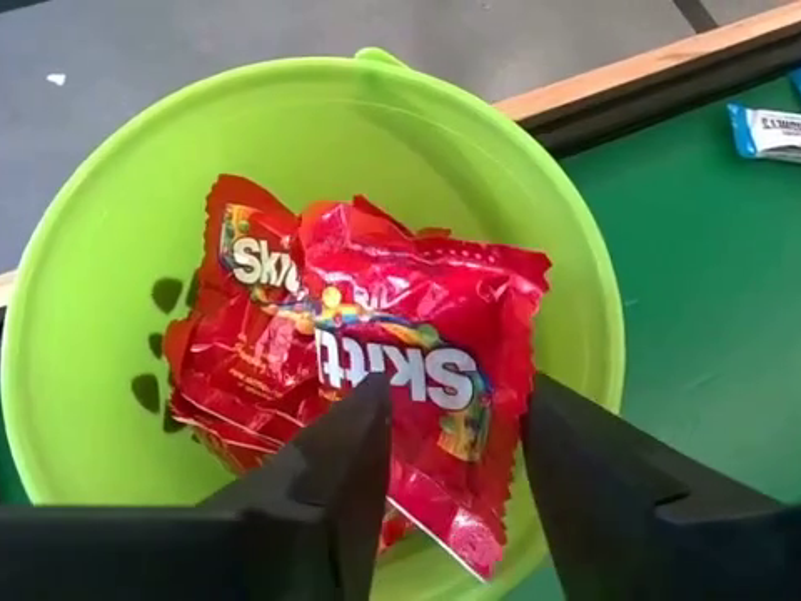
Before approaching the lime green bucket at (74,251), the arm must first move 3.9in left and 0.8in up.
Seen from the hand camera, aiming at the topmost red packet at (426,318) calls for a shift up.
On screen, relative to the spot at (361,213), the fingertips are lower.
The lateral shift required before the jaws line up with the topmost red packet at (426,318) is 0.3in left.
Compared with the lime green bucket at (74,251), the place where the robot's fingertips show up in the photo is lower.
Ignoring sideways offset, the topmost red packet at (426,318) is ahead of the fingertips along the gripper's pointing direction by 0.2in.
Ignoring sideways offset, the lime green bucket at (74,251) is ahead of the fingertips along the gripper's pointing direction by 1.5in.
